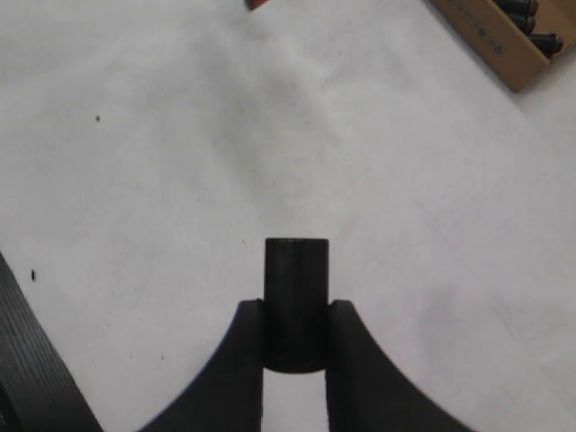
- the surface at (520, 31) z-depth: 382 mm
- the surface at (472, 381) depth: 360 mm
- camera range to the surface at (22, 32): 391 mm
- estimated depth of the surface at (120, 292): 348 mm
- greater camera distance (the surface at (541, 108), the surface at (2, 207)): The surface at (541, 108)
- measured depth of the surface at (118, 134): 376 mm
